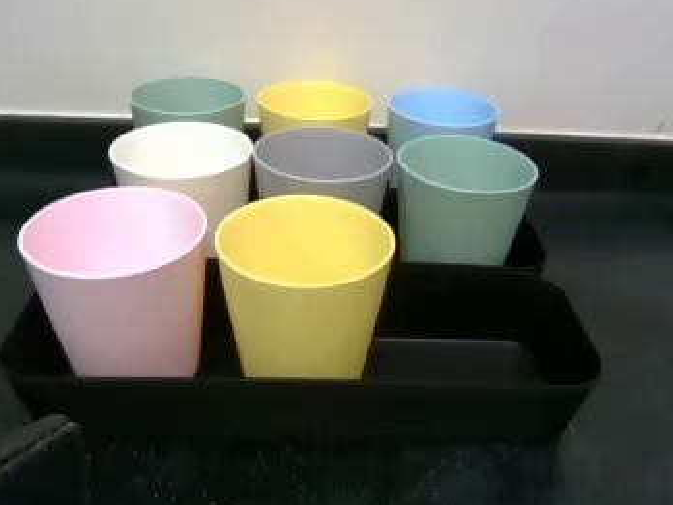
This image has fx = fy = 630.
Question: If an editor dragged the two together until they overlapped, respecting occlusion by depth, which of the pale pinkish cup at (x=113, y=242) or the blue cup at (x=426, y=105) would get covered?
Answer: The blue cup

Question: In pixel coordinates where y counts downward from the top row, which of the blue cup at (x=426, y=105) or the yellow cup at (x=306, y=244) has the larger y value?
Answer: The yellow cup

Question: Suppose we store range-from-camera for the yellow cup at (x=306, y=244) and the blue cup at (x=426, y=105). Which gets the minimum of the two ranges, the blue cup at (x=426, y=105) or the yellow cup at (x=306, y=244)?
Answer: The yellow cup

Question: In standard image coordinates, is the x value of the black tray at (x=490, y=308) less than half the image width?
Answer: No

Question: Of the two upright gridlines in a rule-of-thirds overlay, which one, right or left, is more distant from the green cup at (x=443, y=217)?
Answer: Left

